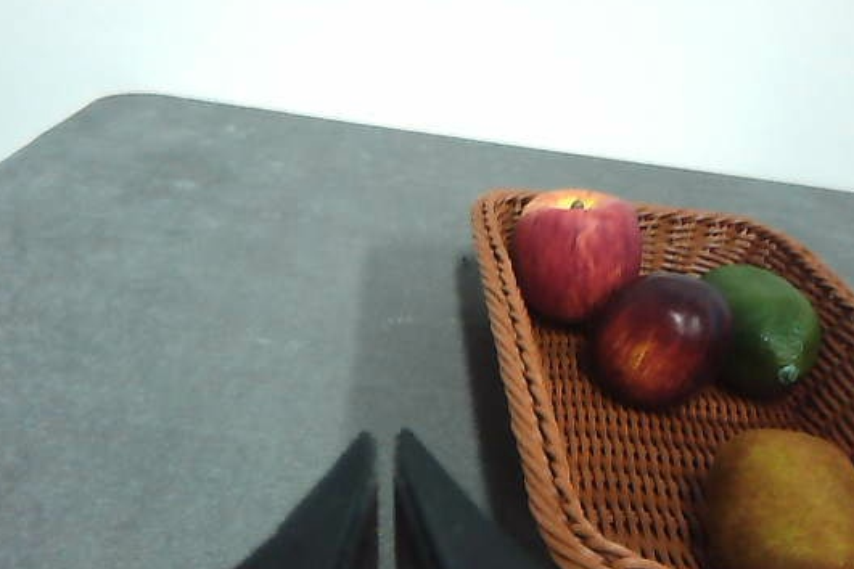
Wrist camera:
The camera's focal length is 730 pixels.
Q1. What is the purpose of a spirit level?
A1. A spirit level is used to check whether a surface is perfectly horizontal or vertical.

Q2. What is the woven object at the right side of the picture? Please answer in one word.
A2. Basket

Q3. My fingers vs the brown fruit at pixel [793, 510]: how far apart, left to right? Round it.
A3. Relative to the jaws, the side-to-side position of the brown fruit at pixel [793, 510] is 14 cm right.

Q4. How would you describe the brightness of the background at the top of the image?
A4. The background at the top is very bright and appears almost entirely white.

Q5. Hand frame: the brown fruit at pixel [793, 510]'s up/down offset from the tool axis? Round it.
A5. In the eye-in-hand camera, the up/down gap between the gripper's aim and the brown fruit at pixel [793, 510] is 9 cm down.

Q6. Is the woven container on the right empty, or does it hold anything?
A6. It is not empty, as it holds several pieces of fruit or imitation fruit.

